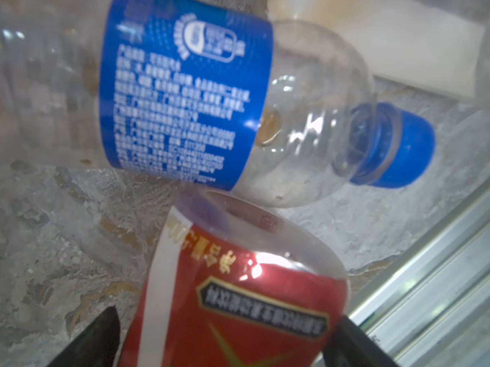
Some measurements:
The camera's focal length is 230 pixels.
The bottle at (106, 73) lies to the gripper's left.
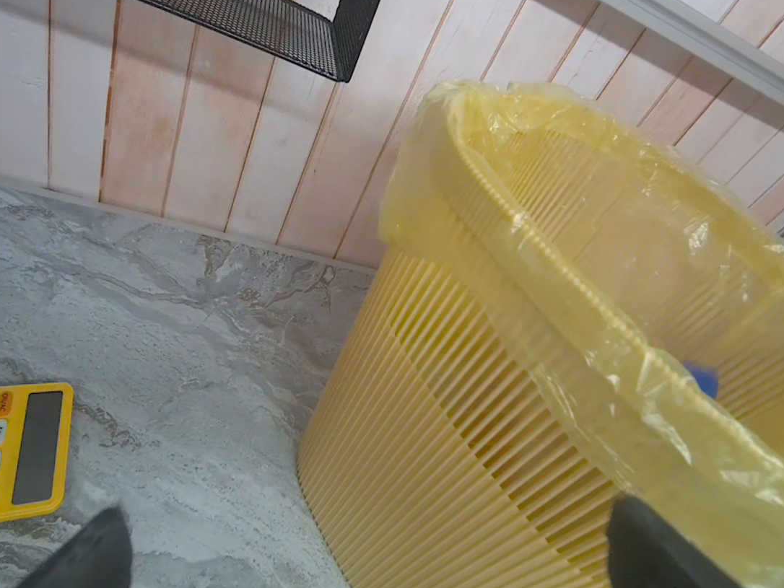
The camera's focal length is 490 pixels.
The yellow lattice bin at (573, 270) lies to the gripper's right.
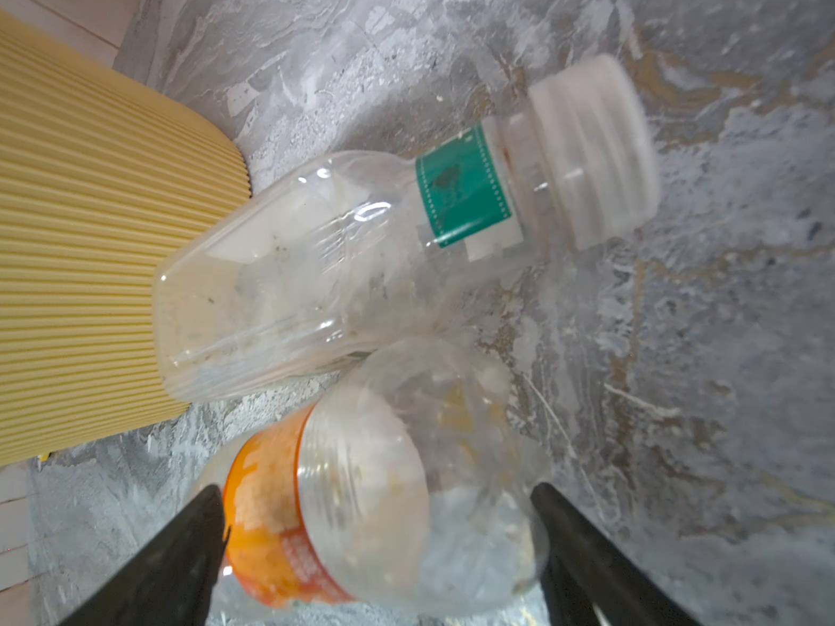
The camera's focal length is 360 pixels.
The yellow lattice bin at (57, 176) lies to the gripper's left.
